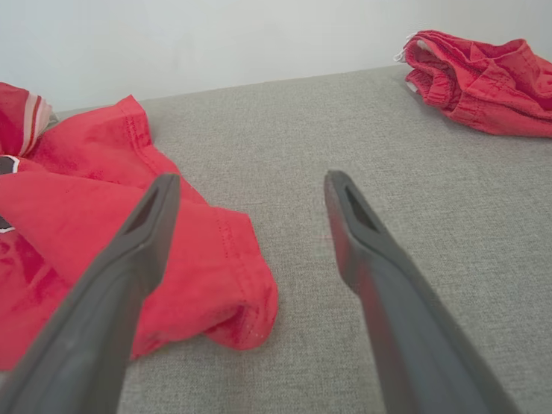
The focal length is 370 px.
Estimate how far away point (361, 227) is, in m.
0.088
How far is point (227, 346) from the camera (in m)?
0.181
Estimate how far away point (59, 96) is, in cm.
64.6
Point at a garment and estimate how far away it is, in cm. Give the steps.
Pixel: (507, 94)
Edge pixels: (525, 135), (533, 53)
Size in pixels = sqrt((533 - 525)**2 + (135 - 53)**2) = 82 px
Actual size ~ 6.0 cm
Distance from the camera = focal length * actual size / size in pixels = 370 * 6.0 / 82 = 27.1 cm
